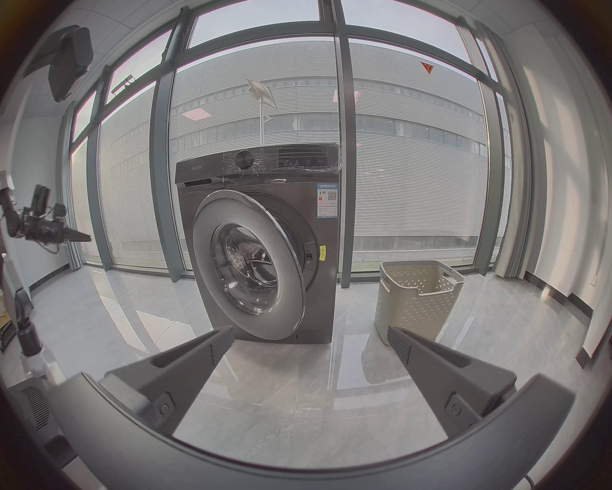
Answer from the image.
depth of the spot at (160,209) 106.7 centimeters
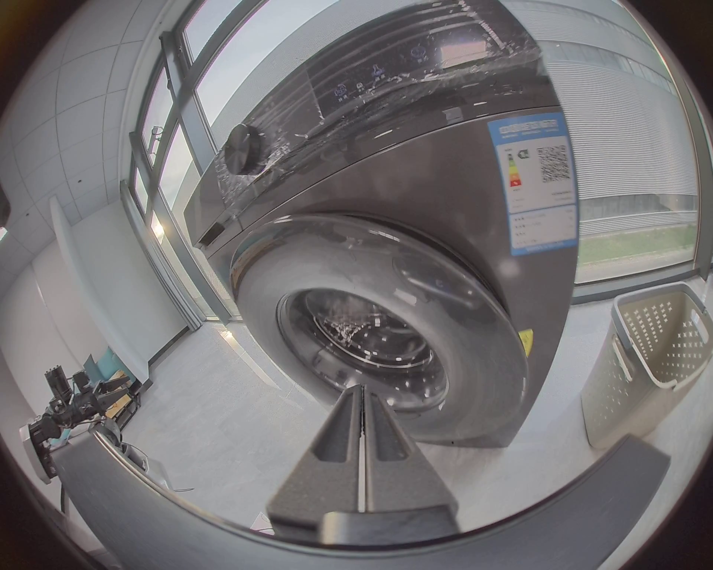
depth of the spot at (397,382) 38.1 centimeters
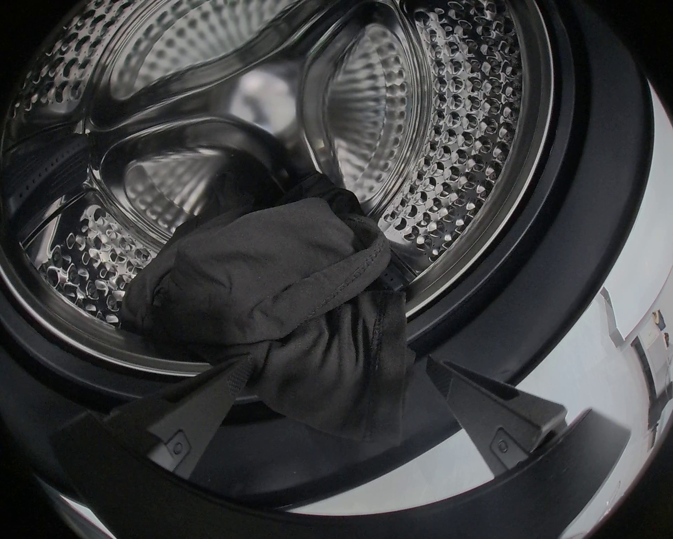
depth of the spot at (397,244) 28.0 centimeters
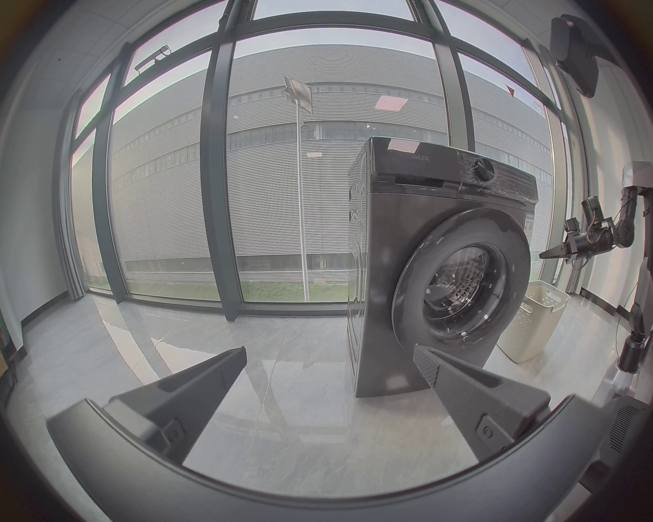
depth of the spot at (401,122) 82.6 centimeters
